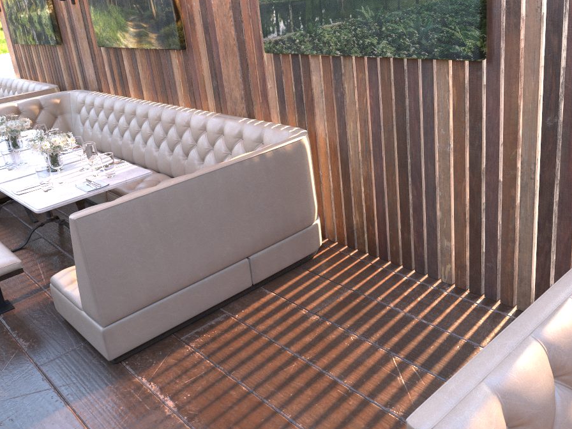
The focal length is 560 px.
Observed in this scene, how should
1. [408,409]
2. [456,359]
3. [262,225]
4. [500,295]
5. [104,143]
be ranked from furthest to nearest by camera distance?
[104,143], [262,225], [500,295], [456,359], [408,409]

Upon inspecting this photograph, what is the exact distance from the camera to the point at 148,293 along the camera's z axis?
306 centimetres

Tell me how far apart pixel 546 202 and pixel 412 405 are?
1.16 m

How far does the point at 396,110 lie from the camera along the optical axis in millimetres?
3232

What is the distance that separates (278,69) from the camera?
390 centimetres

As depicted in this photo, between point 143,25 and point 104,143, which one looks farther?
point 104,143

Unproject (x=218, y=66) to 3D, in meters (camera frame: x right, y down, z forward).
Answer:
(-0.54, -1.18, 4.43)

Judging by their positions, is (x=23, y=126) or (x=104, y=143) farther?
(x=104, y=143)

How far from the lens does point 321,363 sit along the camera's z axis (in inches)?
113

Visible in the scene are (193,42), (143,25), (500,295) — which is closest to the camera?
(500,295)

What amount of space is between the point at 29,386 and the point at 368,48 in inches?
100

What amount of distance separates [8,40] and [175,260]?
671 cm

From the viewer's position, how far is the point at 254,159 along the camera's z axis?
3.33 meters

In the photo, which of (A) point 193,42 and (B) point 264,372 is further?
(A) point 193,42

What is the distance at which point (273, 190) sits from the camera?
3.48 m

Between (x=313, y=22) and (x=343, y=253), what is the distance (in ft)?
5.09

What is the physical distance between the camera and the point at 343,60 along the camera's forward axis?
344 centimetres

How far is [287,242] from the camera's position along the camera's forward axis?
366 centimetres

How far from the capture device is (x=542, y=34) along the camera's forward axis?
2477 mm

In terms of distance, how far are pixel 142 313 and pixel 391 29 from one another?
2.02 metres

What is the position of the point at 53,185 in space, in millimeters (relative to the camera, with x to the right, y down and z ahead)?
(-1562, -197, 3826)

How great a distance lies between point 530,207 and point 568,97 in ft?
1.96

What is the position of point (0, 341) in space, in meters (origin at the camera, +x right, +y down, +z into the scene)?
(-1.67, 0.74, 3.39)
